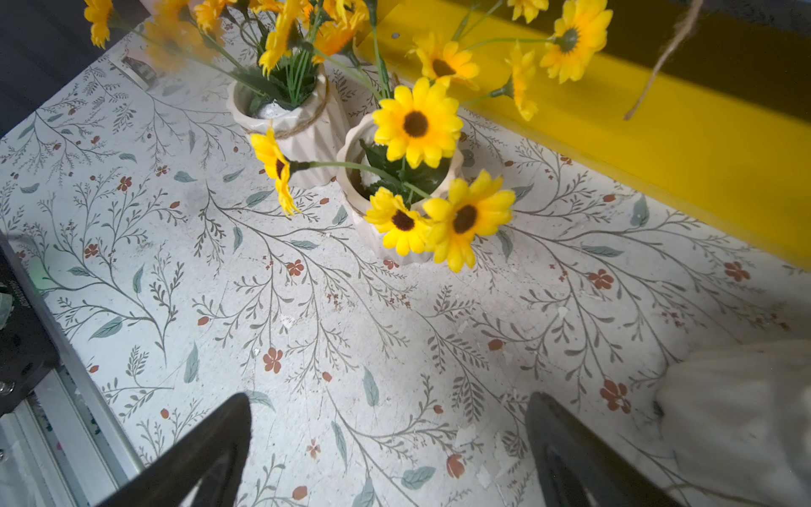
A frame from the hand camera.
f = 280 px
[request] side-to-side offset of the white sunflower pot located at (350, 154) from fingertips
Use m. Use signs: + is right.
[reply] -0.032
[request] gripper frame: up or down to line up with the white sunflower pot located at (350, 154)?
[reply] up
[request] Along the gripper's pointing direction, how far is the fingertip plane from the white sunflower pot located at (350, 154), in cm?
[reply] 14.5
